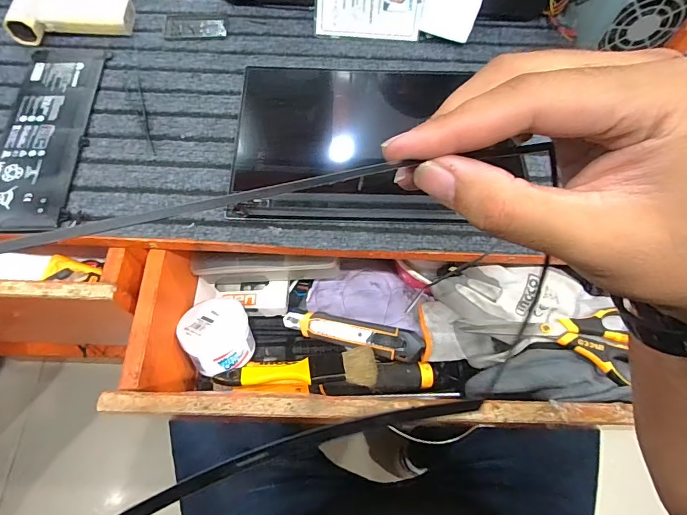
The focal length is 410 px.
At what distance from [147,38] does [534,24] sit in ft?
1.695

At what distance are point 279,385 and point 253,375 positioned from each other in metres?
0.033

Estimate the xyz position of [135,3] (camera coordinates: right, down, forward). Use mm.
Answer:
(-283, -345, 546)

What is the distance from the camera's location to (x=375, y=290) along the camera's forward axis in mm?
531

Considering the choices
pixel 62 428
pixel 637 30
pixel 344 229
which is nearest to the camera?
pixel 344 229

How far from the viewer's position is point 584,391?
0.382 m

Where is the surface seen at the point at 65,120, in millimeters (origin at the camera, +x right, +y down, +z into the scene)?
(-318, -156, 456)

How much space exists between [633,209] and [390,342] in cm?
37.2

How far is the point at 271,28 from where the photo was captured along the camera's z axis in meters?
0.537

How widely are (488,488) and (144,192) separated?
1.682 feet

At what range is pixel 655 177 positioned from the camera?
128mm

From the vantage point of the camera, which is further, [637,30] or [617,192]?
[637,30]

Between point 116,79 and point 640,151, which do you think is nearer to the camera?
point 640,151

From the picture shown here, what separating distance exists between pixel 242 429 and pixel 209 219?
27.7 cm

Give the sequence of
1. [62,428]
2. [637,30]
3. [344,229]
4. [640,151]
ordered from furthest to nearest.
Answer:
[62,428] > [637,30] > [344,229] > [640,151]

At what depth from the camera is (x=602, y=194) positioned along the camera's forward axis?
0.442 feet

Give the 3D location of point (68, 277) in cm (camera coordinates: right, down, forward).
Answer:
(-33.5, 2.4, 48.6)

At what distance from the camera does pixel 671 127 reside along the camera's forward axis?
12.1 cm

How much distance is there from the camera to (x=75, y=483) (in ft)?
3.239

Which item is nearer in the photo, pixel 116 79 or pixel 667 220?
pixel 667 220

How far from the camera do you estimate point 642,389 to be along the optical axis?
0.791ft

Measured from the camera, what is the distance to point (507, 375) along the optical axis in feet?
1.378
